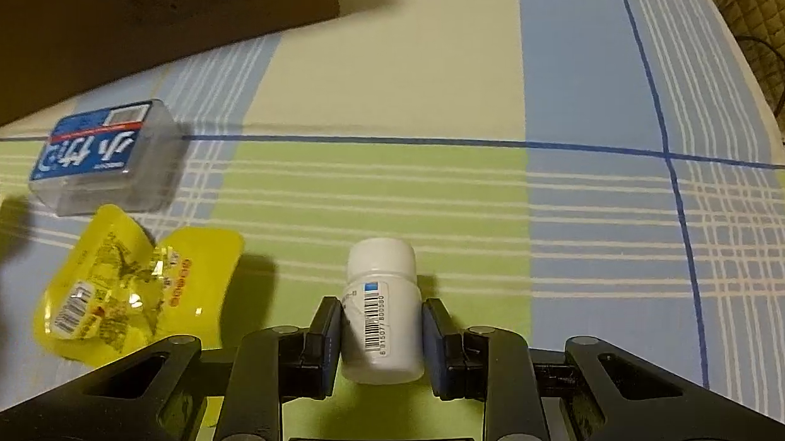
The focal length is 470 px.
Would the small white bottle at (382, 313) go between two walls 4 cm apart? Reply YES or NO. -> YES.
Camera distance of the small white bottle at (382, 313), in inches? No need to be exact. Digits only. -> 5
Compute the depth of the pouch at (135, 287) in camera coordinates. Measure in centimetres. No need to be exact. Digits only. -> 17
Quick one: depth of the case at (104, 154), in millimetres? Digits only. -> 209
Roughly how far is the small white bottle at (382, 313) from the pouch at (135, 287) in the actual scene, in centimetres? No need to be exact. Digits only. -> 11
